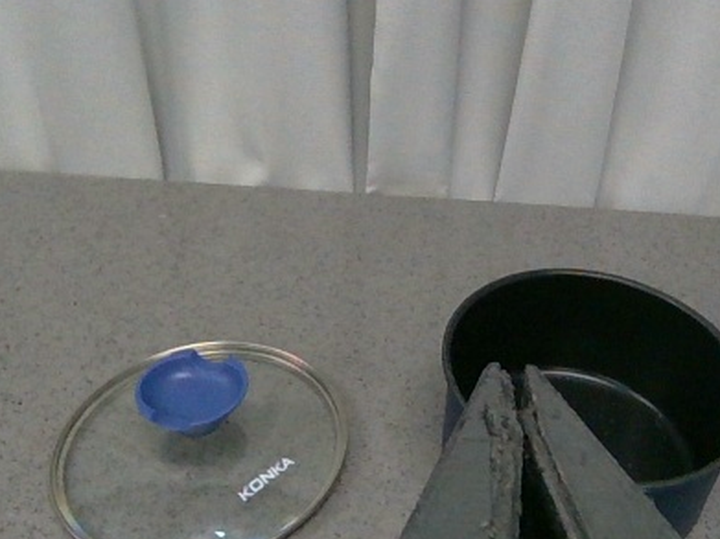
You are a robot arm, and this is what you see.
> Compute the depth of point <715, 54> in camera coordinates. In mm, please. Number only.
605
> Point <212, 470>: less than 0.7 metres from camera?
Yes
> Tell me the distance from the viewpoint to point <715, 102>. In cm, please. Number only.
62.8
